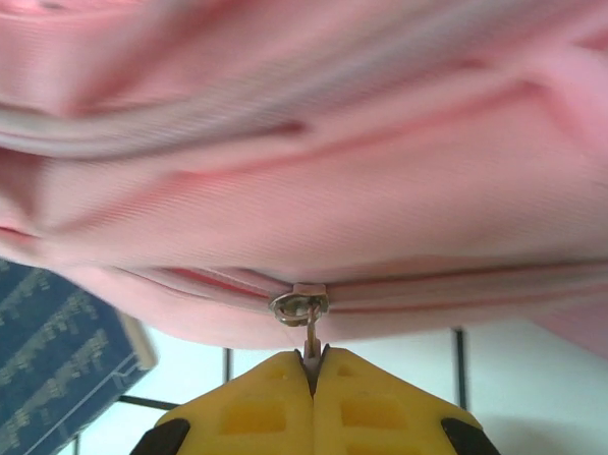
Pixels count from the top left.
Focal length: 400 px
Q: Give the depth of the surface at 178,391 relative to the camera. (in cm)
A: 19.3
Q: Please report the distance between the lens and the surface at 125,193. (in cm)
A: 9.7
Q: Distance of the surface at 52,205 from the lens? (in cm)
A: 10.2
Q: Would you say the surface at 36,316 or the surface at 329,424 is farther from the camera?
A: surface at 36,316
